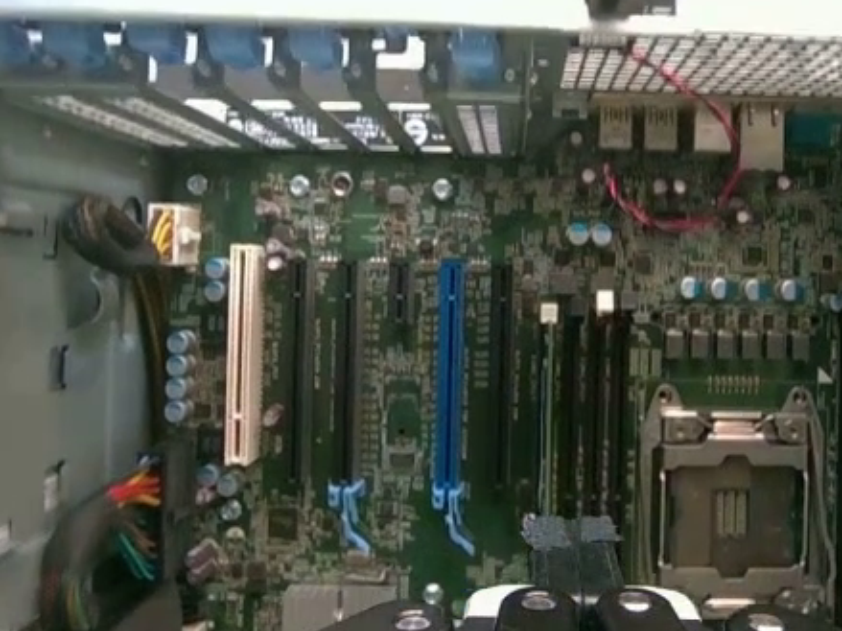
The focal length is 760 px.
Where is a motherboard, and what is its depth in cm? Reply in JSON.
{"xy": [432, 351], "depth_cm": 31.1}
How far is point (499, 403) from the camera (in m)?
0.303
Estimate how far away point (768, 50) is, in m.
0.228
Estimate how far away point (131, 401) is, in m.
0.296
